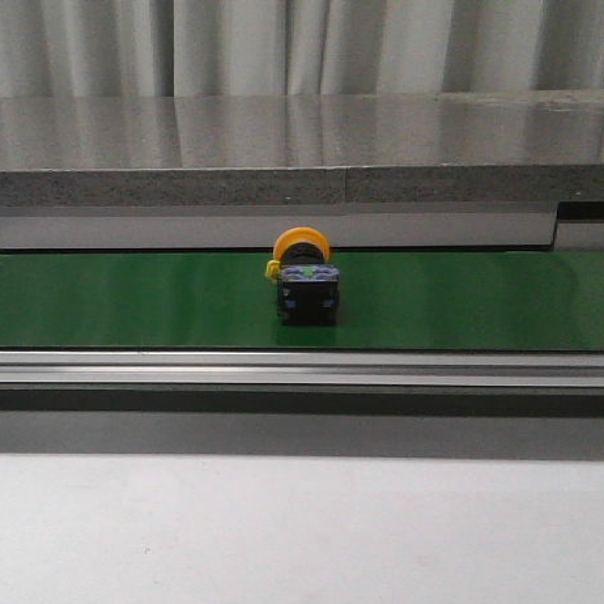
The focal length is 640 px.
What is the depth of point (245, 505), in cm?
34.0
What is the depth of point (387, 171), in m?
0.639
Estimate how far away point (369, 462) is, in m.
0.370
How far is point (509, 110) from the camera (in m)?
1.235
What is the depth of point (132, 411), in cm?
42.2
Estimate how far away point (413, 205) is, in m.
0.669
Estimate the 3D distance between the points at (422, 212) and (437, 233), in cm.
2.9
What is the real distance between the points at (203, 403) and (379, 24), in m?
1.039
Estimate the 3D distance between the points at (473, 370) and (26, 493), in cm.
25.6
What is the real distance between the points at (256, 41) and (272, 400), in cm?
93.9
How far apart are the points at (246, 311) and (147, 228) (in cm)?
32.5
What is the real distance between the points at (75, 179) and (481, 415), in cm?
45.3
